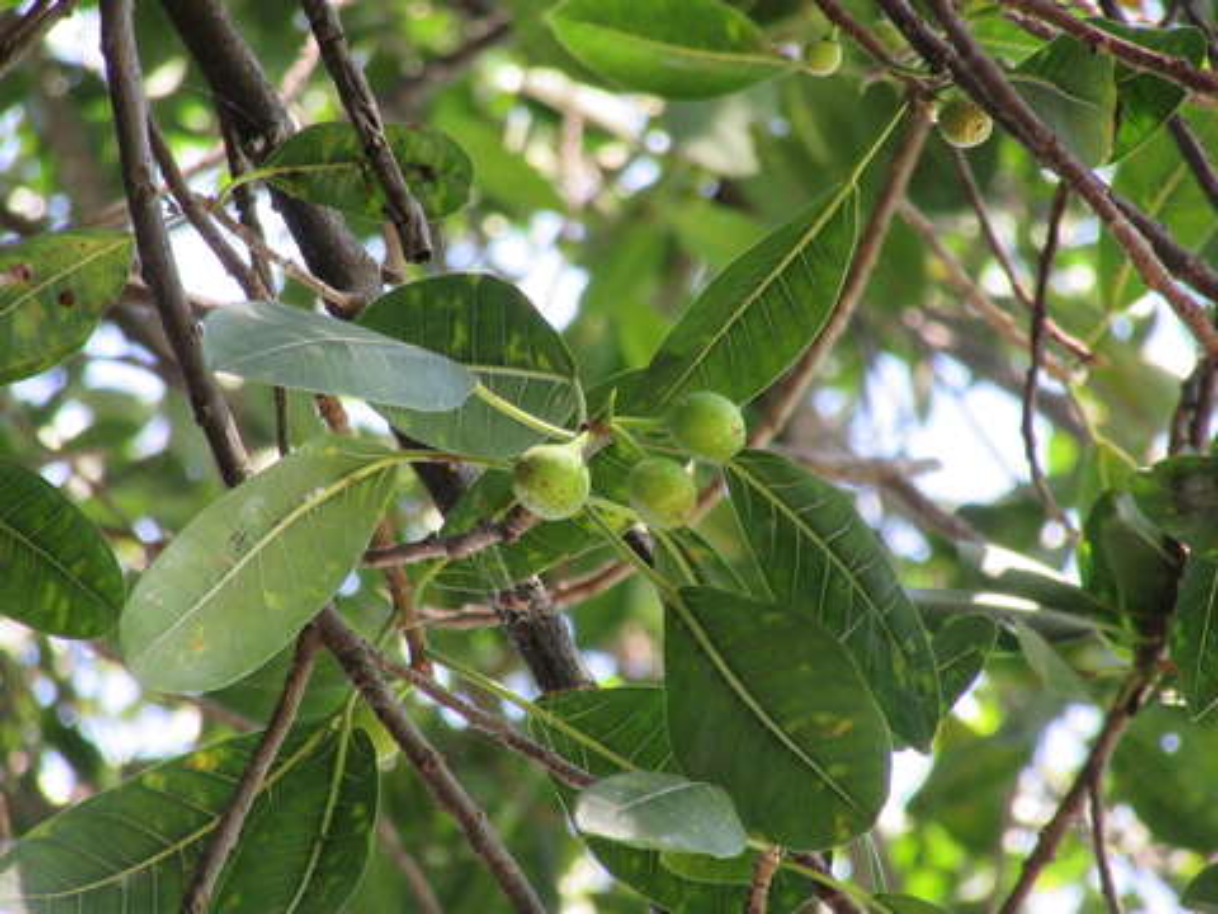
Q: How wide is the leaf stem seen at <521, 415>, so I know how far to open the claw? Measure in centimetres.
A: 0.2 cm
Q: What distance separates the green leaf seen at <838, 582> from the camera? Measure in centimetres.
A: 47.5 cm
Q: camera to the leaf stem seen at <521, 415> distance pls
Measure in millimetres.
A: 444 mm
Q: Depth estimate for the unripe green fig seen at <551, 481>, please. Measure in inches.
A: 16.7 in
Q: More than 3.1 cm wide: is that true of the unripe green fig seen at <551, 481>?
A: No
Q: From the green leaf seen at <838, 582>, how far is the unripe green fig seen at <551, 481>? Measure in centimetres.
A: 7.6 cm
